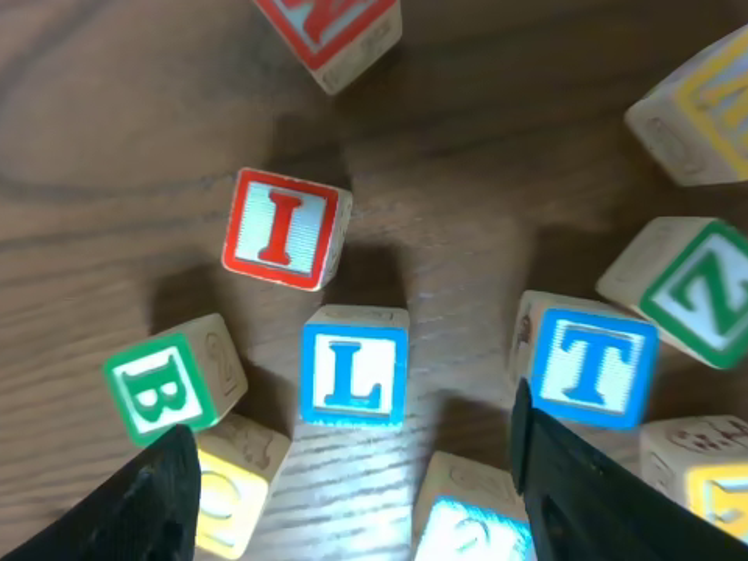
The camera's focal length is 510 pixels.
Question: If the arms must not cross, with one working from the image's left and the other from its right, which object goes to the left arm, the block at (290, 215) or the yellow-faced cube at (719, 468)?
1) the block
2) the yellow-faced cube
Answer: 1

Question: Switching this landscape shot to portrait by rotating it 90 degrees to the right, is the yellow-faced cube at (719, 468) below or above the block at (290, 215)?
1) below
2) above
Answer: 1

